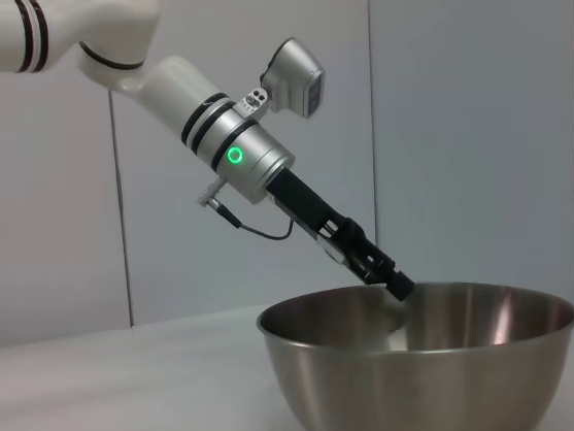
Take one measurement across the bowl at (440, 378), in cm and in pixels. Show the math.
Physical span ≈ 18.1 cm
Edges: (276, 376), (561, 376)
Span in pixels = 561 - 276 = 285 px
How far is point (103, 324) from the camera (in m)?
0.838
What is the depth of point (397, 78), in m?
0.979
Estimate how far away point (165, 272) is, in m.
0.870
